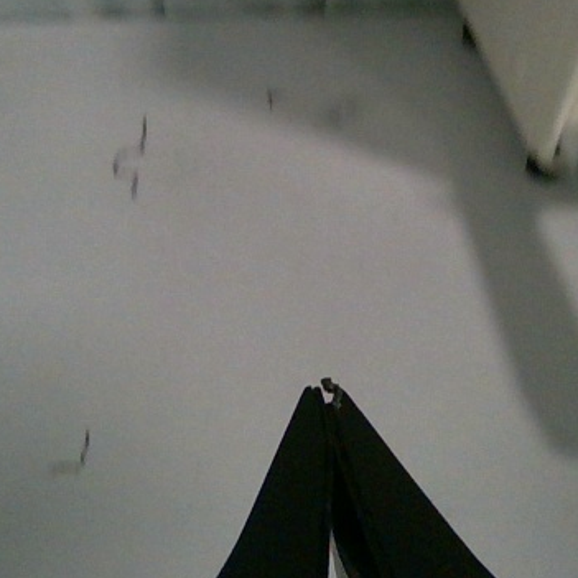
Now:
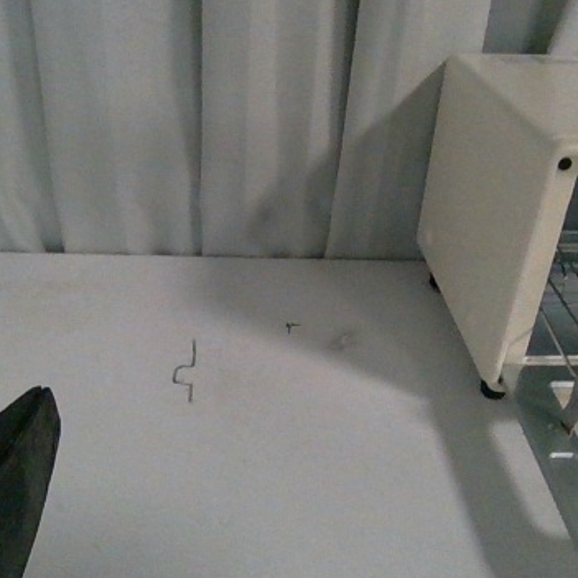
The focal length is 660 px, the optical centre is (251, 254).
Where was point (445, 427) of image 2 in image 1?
[475, 218]
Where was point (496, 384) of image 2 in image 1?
[552, 155]
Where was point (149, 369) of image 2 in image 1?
[82, 158]
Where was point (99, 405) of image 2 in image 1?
[14, 205]
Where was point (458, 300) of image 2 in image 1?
[502, 45]
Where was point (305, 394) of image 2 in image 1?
[287, 182]
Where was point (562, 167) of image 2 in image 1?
out of view
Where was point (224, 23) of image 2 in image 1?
out of view
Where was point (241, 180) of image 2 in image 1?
out of view
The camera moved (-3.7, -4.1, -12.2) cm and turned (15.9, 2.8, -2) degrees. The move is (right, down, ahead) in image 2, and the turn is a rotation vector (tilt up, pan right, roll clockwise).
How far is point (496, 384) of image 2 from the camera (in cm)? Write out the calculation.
Match in image 1: (552, 155)
Lens distortion: small
With the camera's turn undone = (552, 155) rotated by (-15.9, -2.8, 2) degrees = (514, 349)
Parallax in y = 349 − 384 = -35 px
Pixels from centre = 349 − 254 = 95 px
Depth = (focal length × move down − pixels from centre × move ahead) / parallax = (660 × (-4.1) − 95 × (-12.2)) / (-35) = (-2706 − (-1159)) / (-35) = -1547 / (-35) = 44.2 cm
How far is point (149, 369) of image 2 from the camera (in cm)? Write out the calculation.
Match in image 1: (82, 158)
Lens distortion: small
With the camera's turn undone = (82, 158) rotated by (-15.9, -2.8, 2) degrees = (48, 336)
Parallax in x = 48 − 149 = -101 px
Pixels from centre = 48 − 251 = -203 px
Depth = (focal length × move right − pixels from centre × move ahead) / parallax = (660 × (-3.7) − (-203) × (-12.2)) / (-101) = (-2442 − 2476.6) / (-101) = -4918.6 / (-101) = 48.7 cm
